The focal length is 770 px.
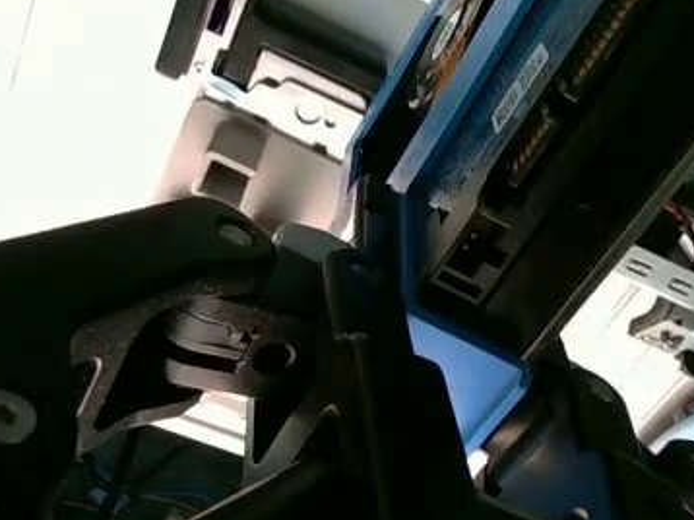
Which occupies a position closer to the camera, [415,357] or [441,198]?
[415,357]

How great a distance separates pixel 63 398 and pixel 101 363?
17 millimetres

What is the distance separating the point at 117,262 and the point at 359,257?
0.122 ft

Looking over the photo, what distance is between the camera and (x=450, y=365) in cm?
12.8

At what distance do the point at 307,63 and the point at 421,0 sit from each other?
0.047 meters

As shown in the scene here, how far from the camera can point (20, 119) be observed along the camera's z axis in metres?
0.481

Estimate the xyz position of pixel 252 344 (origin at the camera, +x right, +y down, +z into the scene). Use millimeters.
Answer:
(-13, 12, 109)

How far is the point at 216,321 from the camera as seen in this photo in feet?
0.345

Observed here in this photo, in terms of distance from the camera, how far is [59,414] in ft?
0.238

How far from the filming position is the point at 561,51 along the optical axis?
0.119 meters

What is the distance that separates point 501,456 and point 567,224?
0.041 metres

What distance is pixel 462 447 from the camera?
0.087 meters

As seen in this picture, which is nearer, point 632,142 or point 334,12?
point 632,142

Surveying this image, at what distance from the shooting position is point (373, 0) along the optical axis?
284 mm

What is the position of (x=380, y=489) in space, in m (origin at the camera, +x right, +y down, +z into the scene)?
(0.003, 0.023, 0.076)

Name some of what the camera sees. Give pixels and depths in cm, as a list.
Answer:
- disk (549, 33): 12.5 cm

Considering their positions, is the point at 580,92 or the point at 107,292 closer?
the point at 107,292

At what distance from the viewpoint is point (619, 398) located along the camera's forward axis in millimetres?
124
